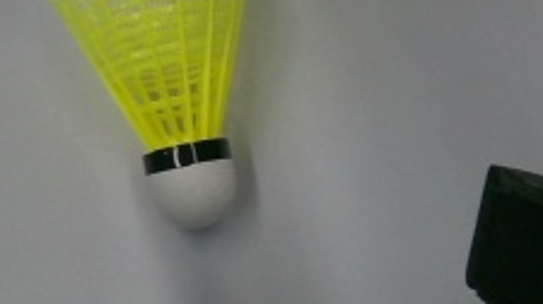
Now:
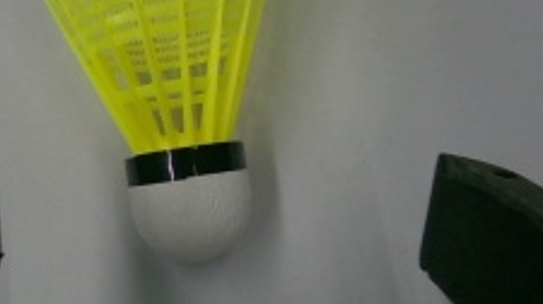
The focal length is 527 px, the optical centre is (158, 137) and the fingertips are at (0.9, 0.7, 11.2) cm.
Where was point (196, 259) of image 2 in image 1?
[197, 227]
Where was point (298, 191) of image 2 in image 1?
[270, 174]
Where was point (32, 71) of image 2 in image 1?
[59, 93]
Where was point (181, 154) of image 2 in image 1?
[183, 149]
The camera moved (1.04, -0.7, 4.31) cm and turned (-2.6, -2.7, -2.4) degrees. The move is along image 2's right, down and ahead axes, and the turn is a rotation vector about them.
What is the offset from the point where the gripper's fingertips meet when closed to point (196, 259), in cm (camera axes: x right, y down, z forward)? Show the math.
Same point in image 1: (197, 227)
Lens distortion: small
With the camera's turn undone = (197, 227) rotated by (2.6, 2.7, 2.4) degrees = (218, 205)
Shift in y = 205 - 259 = -54 px
Pixels from centre = 205 - 137 = 68 px
Depth = (focal length * move down - pixels from centre * move ahead) / shift = (527 * (-0.7) - 68 * 4.31) / (-54) = (-368.9 - 293.08) / (-54) = -661.98 / (-54) = 12.3 cm
Right of the camera = (x - centre x) * depth / focal length = (196 - 158) * 12.3 / 527 = 0.9 cm
Down from the camera = (y - centre y) * depth / focal length = (259 - 137) * 12.3 / 527 = 2.8 cm
Offset = (right, down, depth) - fingertips = (0.9, 2.8, 12.3) - (0.9, 0.7, 11.2) = (0.0, 2.1, 1.1) cm
Would closing now pinch that exact spot? no
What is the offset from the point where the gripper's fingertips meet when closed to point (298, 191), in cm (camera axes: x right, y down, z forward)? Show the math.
Same point in image 1: (270, 174)
Lens distortion: small
With the camera's turn undone = (270, 174) rotated by (2.6, 2.7, 2.4) degrees = (295, 156)
Shift in y = 156 - 191 = -35 px
Pixels from centre = 156 - 137 = 19 px
Depth = (focal length * move down - pixels from centre * move ahead) / shift = (527 * (-0.7) - 19 * 4.31) / (-35) = (-368.9 - 81.89) / (-35) = -450.79 / (-35) = 12.9 cm
Right of the camera = (x - centre x) * depth / focal length = (298 - 158) * 12.9 / 527 = 3.4 cm
Down from the camera = (y - centre y) * depth / focal length = (191 - 137) * 12.9 / 527 = 1.3 cm
Offset = (right, down, depth) - fingertips = (3.4, 1.3, 12.9) - (0.9, 0.7, 11.2) = (2.5, 0.6, 1.7) cm
Would closing now pinch that exact spot? maybe
